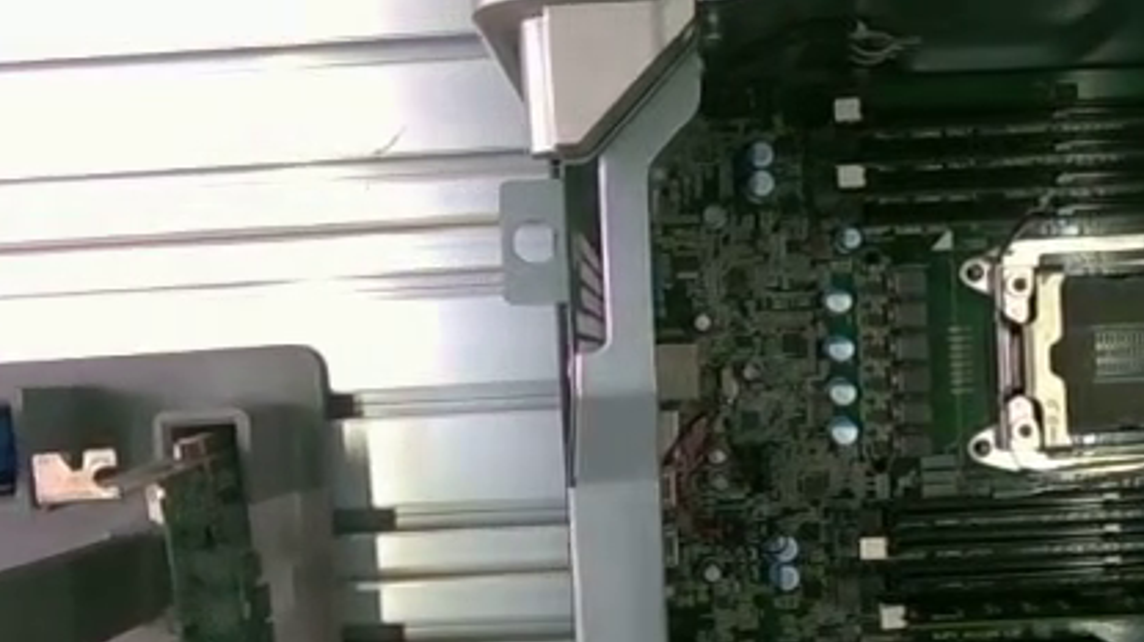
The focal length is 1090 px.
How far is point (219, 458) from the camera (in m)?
0.317
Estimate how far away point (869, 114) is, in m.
0.336
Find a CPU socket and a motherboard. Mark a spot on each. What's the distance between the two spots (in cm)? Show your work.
CPU socket: at (1128, 334), depth ≈ 34.3 cm
Motherboard: at (1104, 400), depth ≈ 34.4 cm
Difference across the image ≈ 2.2 cm
Depth difference = 34.4 - 34.3 = 0.1 cm
Straight-line distance = sqrt(difference across the image^2 + depth difference^2) = sqrt(2.2^2 + 0.1^2) = 2.2 cm
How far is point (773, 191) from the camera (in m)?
0.345
